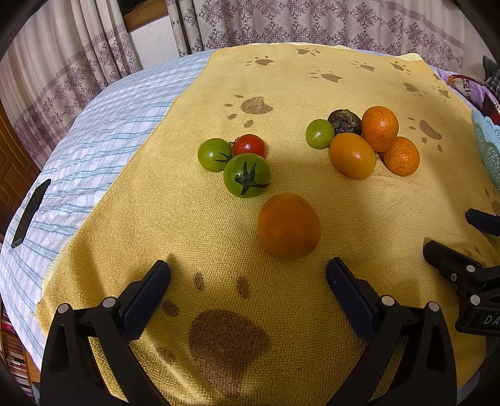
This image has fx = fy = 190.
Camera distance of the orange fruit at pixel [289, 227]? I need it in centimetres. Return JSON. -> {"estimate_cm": 9.6}
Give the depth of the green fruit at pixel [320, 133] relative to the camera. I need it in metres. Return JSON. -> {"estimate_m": 0.155}
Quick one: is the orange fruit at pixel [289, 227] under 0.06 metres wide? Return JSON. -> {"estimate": true}
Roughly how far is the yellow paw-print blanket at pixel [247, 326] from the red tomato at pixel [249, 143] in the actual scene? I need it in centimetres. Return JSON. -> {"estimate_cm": 13.1}
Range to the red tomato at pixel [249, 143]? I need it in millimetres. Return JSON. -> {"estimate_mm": 151}
